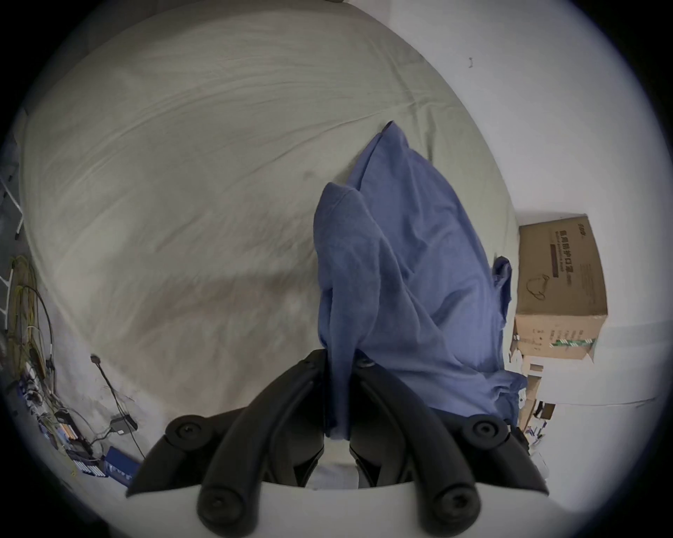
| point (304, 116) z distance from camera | 0.16 m. |
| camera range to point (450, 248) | 0.27 m. |
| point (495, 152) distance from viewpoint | 0.65 m. |
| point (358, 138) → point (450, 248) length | 0.21 m. |
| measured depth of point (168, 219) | 0.10 m. |
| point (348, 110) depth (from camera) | 0.19 m. |
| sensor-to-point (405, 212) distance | 0.22 m. |
